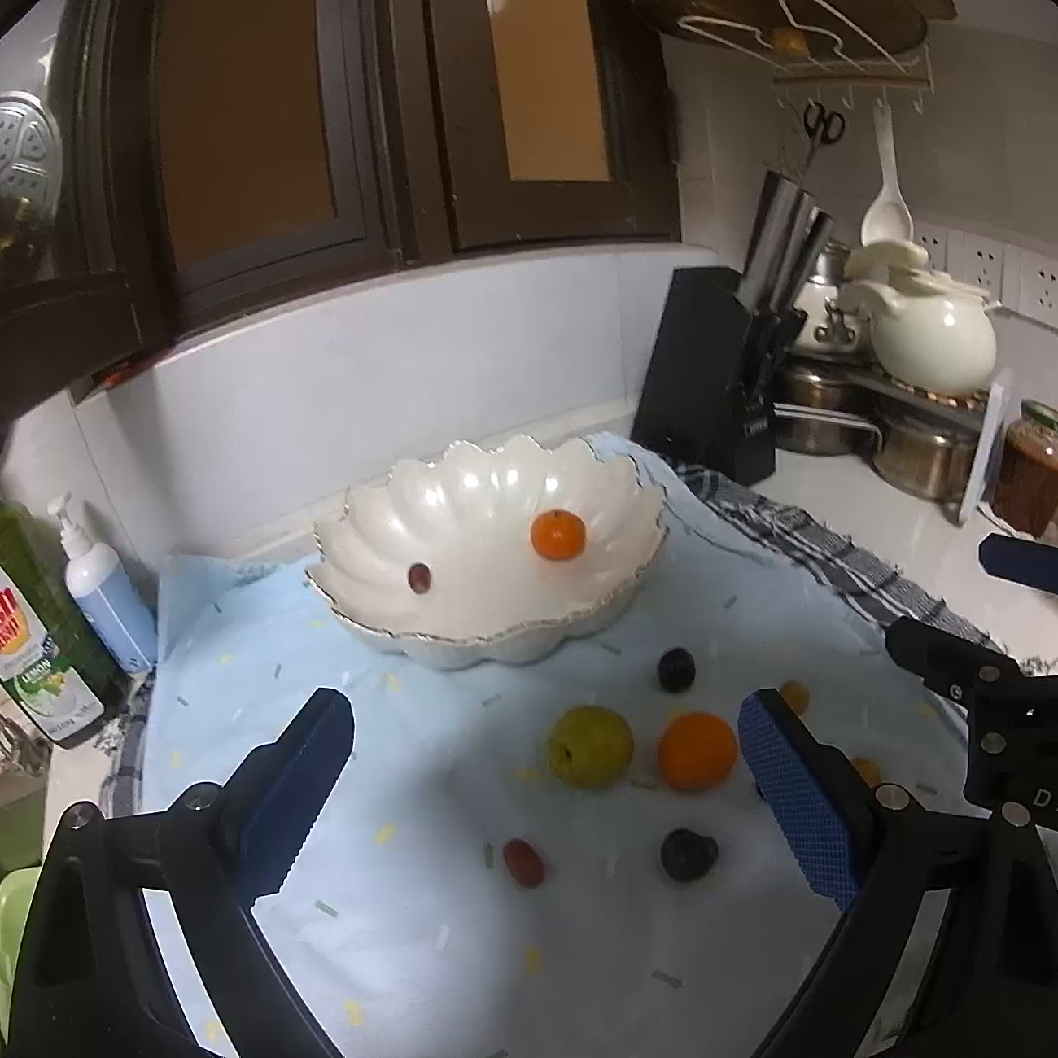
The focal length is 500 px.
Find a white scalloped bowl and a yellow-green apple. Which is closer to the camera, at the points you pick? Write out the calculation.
White scalloped bowl: at (487, 644), depth ~ 28.8 cm
Yellow-green apple: at (590, 747), depth ~ 24.8 cm
Compare the depths: 24.8 < 28.8
Closer: yellow-green apple
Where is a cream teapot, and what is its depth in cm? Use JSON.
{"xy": [934, 334], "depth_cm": 35.6}
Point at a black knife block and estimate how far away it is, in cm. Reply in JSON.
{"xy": [714, 383], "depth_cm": 46.2}
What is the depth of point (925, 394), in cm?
40.5
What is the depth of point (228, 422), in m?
0.377
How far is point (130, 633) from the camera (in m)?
0.330
